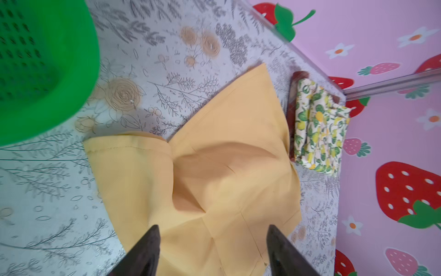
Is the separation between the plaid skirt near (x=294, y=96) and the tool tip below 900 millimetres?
yes

